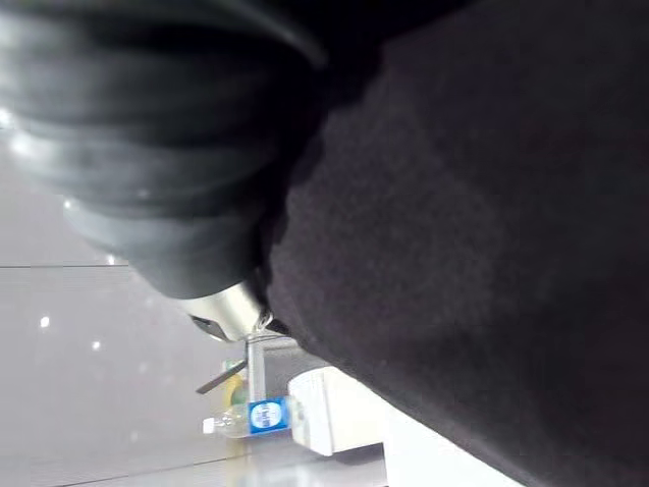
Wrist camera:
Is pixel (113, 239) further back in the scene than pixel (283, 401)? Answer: No
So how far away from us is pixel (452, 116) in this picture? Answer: 8.2 cm
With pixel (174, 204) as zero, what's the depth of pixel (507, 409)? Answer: 2.6 cm
